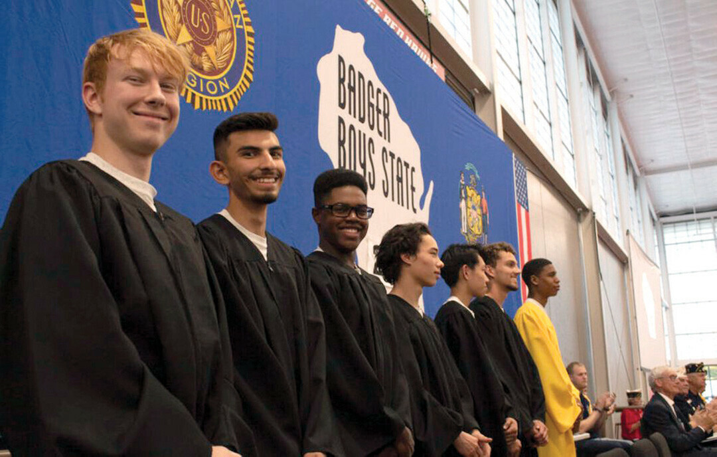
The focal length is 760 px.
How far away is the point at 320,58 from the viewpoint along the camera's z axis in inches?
171

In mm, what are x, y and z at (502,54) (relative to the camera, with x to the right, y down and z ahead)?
(1974, -2382, 10367)

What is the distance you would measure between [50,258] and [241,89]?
2.06 meters

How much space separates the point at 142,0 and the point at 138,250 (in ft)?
5.32

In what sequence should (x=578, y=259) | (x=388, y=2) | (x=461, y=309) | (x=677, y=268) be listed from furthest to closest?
(x=677, y=268), (x=578, y=259), (x=388, y=2), (x=461, y=309)

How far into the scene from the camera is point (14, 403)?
1.50 m

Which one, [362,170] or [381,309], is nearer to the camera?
[381,309]

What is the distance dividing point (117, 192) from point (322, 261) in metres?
1.17

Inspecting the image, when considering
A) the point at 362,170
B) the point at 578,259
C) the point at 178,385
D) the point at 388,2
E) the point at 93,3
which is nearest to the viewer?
the point at 178,385

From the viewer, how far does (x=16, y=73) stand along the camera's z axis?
7.88 feet

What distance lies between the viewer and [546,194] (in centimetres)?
1191

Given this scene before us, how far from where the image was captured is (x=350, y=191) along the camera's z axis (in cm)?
300

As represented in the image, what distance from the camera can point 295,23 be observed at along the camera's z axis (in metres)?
4.09

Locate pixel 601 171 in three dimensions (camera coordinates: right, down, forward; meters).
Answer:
(5.46, -1.28, 17.06)

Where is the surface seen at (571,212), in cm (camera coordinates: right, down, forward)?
(385, -28, 1372)

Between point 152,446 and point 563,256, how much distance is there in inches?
459

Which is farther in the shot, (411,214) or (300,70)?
(411,214)

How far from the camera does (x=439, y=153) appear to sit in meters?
6.00

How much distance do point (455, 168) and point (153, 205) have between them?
4580 millimetres

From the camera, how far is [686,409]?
8266 mm

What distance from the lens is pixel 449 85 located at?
8055 mm

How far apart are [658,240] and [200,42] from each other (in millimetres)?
26150

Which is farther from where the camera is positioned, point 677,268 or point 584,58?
point 677,268
